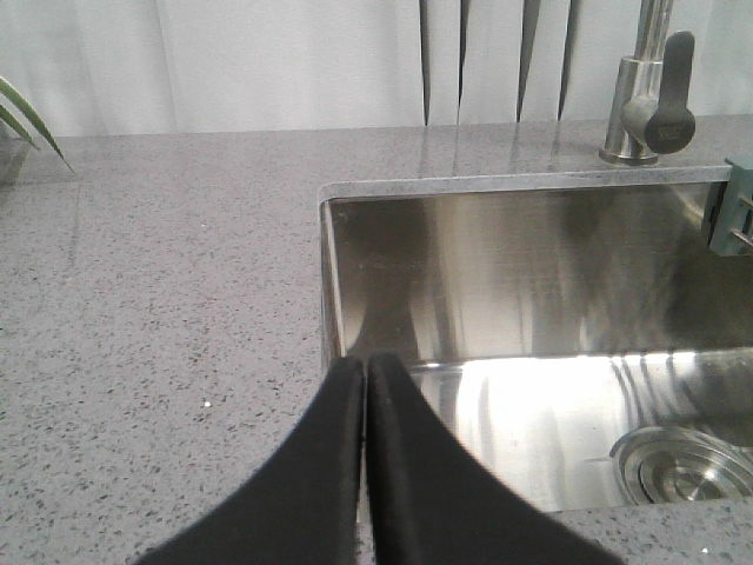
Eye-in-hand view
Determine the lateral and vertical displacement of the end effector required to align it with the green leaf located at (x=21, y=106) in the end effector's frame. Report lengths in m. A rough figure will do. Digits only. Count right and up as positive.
(-0.26, +0.01)

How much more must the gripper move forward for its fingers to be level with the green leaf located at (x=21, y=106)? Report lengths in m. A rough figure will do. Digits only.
0.37

